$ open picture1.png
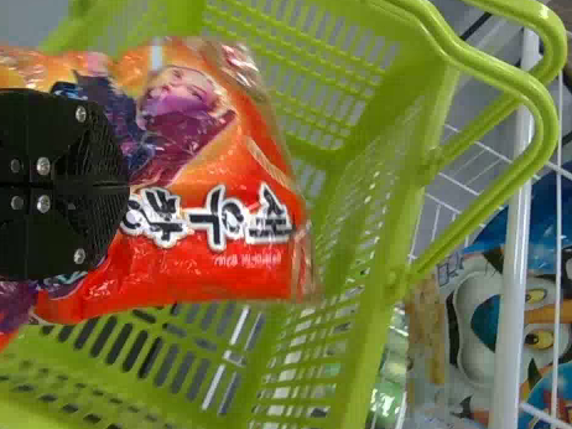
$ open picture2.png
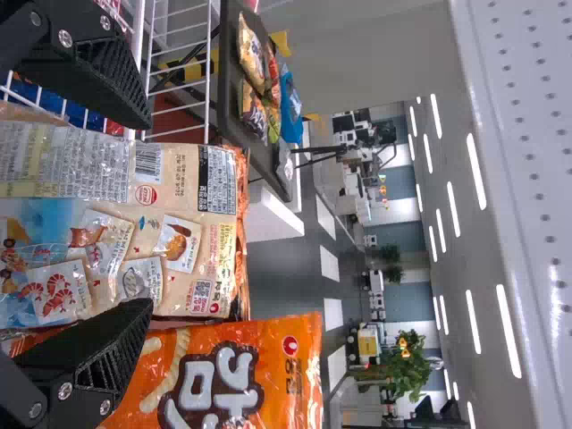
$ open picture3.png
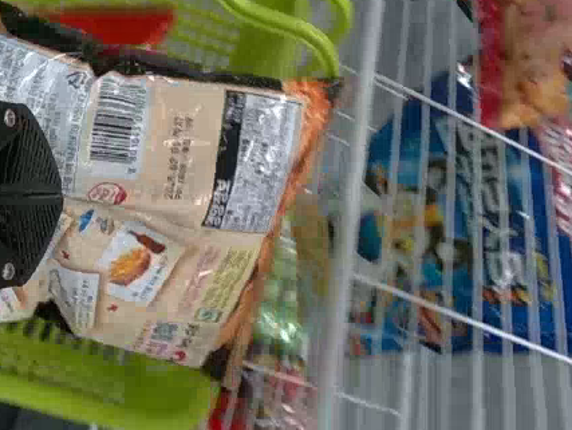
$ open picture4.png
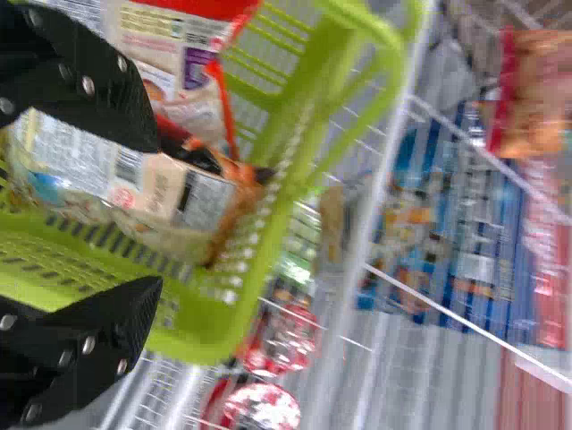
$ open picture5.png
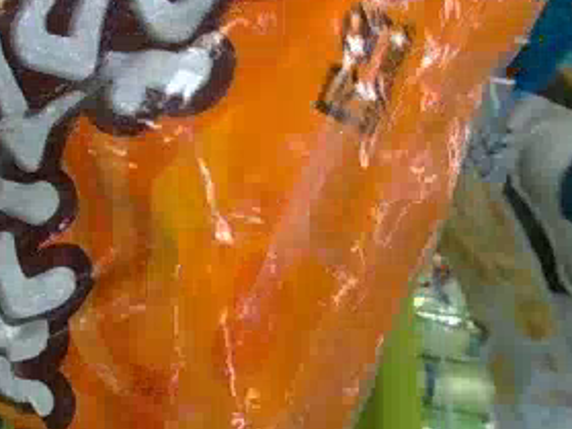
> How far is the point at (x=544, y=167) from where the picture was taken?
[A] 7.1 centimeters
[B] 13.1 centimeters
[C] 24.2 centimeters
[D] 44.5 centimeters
[D]
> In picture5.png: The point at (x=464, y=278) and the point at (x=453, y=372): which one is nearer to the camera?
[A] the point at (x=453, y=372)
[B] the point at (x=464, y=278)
[B]
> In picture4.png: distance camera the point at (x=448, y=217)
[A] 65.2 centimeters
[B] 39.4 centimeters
[B]
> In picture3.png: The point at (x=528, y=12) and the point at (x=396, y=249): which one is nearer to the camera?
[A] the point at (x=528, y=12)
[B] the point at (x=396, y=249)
[A]
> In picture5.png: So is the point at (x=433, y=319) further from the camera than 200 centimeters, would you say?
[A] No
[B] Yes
[A]
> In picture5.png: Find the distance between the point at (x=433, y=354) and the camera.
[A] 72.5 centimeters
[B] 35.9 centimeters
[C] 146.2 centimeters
[A]
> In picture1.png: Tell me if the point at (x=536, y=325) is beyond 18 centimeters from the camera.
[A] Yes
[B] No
[A]
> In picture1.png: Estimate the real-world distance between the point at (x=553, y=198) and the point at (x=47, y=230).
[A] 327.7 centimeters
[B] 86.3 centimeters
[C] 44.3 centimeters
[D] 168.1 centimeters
[C]
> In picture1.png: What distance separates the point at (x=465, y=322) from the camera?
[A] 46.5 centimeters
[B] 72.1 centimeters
[A]
